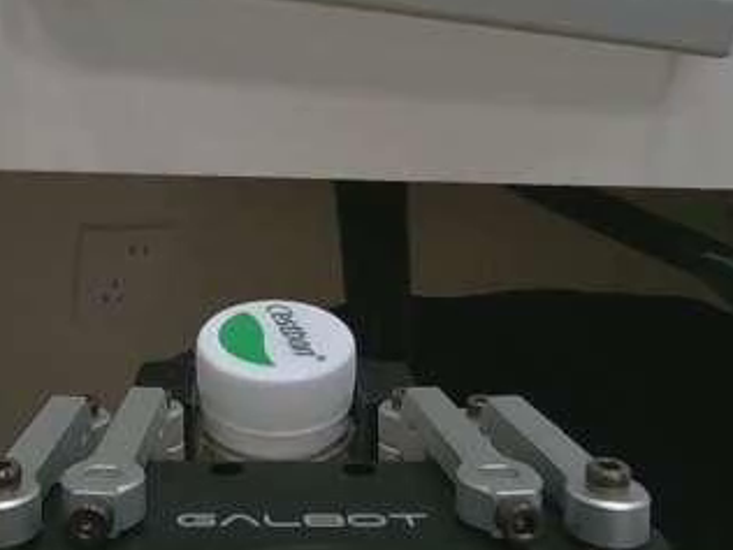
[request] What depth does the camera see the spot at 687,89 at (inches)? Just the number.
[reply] 12.4
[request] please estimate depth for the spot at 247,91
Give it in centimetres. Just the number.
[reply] 22.5
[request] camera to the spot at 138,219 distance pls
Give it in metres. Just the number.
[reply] 0.682
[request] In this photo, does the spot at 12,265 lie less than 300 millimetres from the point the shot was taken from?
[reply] No.
